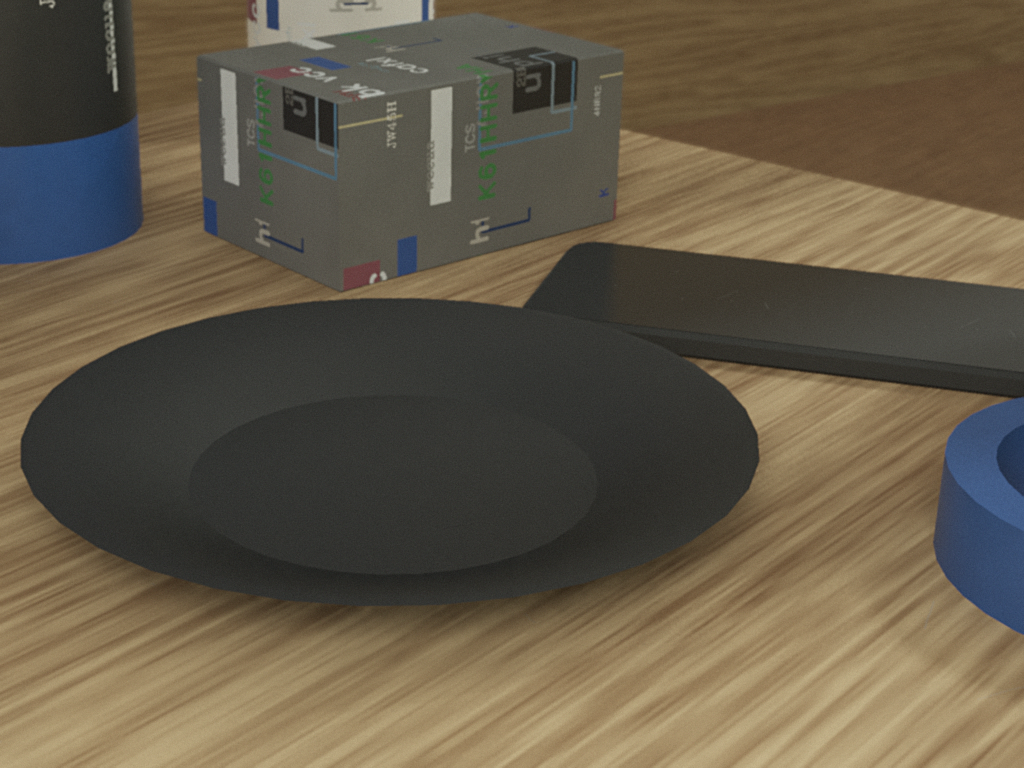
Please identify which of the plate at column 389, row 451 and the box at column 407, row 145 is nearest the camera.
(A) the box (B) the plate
B

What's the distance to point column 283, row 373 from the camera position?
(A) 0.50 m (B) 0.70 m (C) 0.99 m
A

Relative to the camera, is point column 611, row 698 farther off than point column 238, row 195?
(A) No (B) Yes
A

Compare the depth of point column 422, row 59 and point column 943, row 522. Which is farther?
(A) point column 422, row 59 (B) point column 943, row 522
A

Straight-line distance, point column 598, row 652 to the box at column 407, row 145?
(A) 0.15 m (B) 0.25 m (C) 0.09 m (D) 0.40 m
B

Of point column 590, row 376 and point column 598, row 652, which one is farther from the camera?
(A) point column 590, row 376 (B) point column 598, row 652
A

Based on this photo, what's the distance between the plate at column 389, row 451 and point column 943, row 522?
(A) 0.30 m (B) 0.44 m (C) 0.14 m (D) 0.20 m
C

